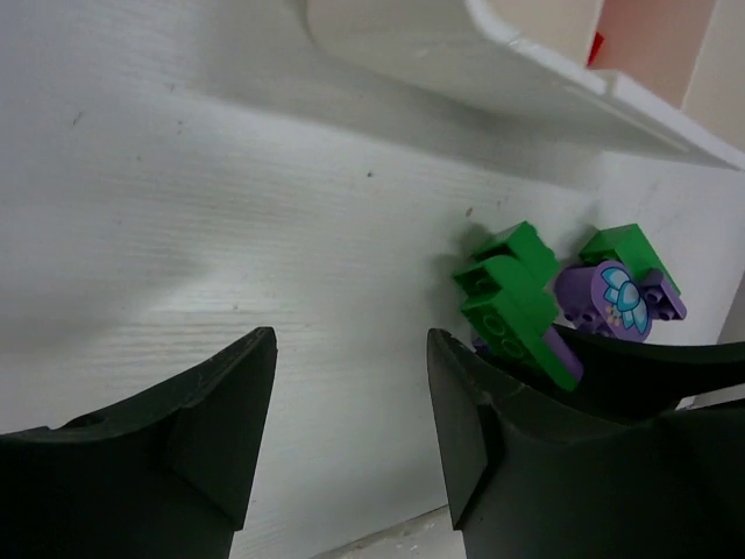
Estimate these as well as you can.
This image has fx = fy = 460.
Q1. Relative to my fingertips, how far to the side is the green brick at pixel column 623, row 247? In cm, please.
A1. Right by 17.2 cm

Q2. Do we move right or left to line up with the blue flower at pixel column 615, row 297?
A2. Right

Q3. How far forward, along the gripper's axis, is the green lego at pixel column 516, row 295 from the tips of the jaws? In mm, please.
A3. 58 mm

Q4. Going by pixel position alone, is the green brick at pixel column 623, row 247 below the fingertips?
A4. No

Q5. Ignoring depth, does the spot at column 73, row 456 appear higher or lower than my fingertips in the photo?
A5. Lower

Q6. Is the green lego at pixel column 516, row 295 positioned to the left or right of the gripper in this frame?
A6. Right

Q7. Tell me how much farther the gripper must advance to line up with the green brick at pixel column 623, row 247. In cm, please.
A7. 12.8 cm

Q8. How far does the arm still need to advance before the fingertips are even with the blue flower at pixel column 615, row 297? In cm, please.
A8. 9.8 cm

